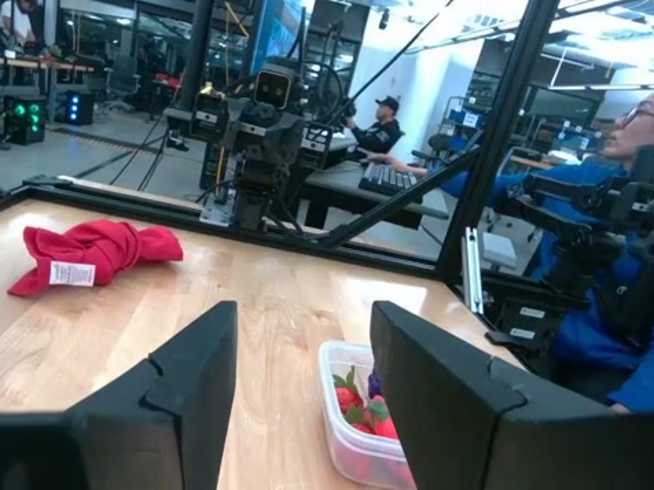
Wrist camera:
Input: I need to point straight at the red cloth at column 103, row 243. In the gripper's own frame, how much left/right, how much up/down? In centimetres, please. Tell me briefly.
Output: Move the gripper 19.9cm left and 11.4cm down.
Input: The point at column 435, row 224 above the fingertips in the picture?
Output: Yes.
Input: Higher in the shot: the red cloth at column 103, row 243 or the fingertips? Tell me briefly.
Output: In the shot, the red cloth at column 103, row 243 appears higher than the fingertips.
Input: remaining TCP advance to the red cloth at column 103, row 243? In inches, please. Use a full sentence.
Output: Along where the gripper points, the separation between its tips and the red cloth at column 103, row 243 is 15.1in.
